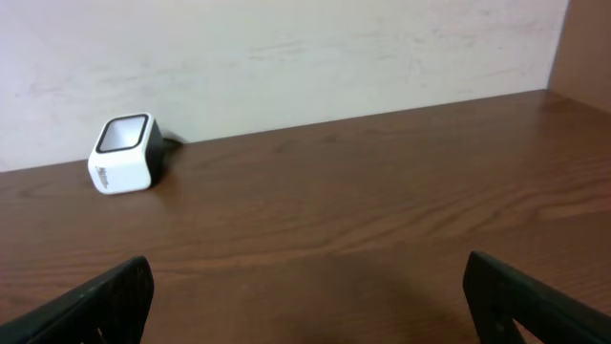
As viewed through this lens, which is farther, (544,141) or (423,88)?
(423,88)

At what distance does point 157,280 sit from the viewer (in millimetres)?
316

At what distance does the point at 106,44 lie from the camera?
0.505 m

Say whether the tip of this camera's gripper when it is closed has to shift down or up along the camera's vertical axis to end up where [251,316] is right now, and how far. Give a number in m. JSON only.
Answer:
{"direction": "down", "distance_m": 0.091}

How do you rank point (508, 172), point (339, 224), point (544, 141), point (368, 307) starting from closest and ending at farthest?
point (368, 307)
point (339, 224)
point (508, 172)
point (544, 141)

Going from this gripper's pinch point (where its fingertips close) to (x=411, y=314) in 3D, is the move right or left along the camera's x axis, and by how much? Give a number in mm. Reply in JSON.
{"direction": "right", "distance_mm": 89}

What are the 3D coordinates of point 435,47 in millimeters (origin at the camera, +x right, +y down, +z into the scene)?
(236, -219, 547)

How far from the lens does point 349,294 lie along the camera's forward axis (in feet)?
0.894

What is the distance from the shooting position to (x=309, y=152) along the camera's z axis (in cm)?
50.7

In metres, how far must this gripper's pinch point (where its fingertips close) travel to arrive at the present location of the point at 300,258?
0.228

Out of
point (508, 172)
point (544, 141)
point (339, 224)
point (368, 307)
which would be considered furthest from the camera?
point (544, 141)

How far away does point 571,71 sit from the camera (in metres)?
0.554

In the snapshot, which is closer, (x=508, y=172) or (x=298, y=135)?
(x=508, y=172)

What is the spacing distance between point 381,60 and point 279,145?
0.236m

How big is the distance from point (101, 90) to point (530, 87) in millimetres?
801

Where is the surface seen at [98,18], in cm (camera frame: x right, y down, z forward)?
(-32.3, -24.1, 48.6)

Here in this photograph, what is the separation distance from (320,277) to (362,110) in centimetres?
38.3

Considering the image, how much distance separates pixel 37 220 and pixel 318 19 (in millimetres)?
522

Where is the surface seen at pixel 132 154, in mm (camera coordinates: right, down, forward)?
(-248, -24, 448)

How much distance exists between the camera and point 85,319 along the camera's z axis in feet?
0.218

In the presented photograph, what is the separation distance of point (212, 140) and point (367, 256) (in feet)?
1.314

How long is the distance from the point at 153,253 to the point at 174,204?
0.093 meters

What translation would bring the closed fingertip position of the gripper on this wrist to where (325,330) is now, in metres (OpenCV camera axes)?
(0.018, 0.093, 0.153)

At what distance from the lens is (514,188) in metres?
0.365

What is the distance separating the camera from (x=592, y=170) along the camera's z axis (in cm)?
37.7

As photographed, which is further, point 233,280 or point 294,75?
point 294,75

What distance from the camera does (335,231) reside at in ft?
1.128
